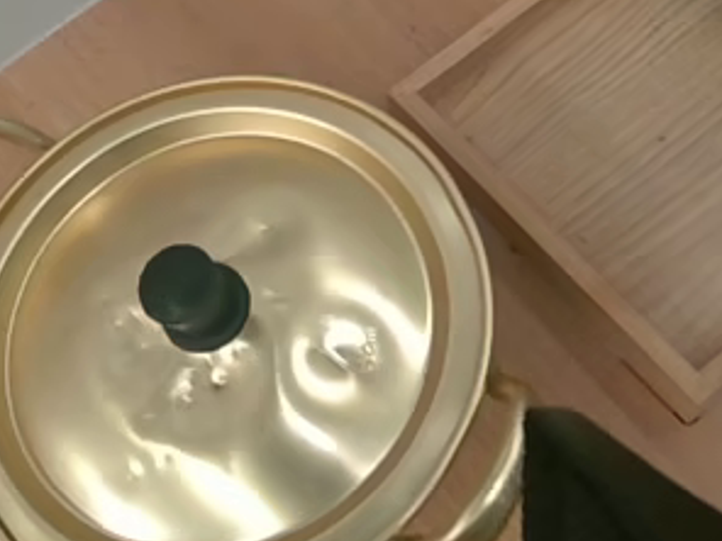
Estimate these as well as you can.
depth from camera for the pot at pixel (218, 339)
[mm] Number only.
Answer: 276
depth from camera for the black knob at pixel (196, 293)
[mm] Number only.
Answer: 259
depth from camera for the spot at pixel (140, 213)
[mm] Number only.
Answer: 306
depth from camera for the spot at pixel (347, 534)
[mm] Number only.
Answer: 256
